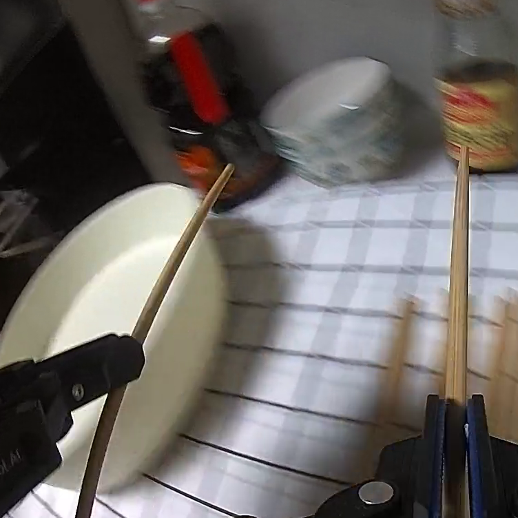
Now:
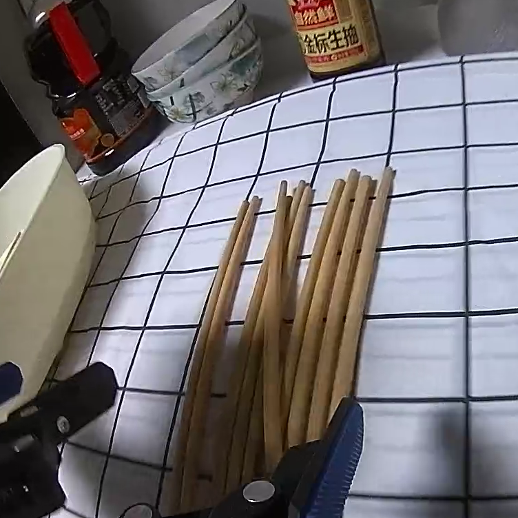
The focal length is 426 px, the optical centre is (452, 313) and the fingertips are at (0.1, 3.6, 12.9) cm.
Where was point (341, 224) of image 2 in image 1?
[504, 344]
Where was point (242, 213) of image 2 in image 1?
[406, 312]
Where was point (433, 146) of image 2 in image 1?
out of view
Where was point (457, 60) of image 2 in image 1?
out of view
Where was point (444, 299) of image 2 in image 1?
out of view
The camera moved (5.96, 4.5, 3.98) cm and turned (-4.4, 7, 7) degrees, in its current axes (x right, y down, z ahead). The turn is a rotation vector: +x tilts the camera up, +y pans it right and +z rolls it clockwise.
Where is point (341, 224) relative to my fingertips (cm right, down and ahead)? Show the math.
Same point in image 1: (504, 344)
Lens distortion: small
Without the rotation = (504, 344) rotated by (4.4, -7, -7) degrees = (453, 308)
Shift in x = 453 - 341 = 112 px
Pixels from centre = 453 - 452 = 1 px
Depth = (focal length * move right - pixels from centre * move ahead) / shift = (426 * 5.96 - 1 * 3.98) / 112 = (2538.96 - 3.98) / 112 = 2534.98 / 112 = 22.6 cm
Right of the camera ~ -6.1 cm
Down from the camera ~ -5.0 cm
Offset = (right, down, depth) - fingertips = (-6.1, -5.0, 22.6) - (0.1, 3.6, 12.9) = (-6.2, -8.6, 9.7) cm
Between the fingers? no
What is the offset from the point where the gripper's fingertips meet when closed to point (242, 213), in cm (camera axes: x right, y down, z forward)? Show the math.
Same point in image 1: (406, 312)
Lens distortion: too large to triangulate
Estimated depth ~ 23.7 cm
Right of the camera ~ -13.0 cm
Down from the camera ~ -6.3 cm
Offset = (right, down, depth) - fingertips = (-13.0, -6.3, 23.7) - (0.1, 3.6, 12.9) = (-13.1, -9.9, 10.8) cm
Between the fingers? no
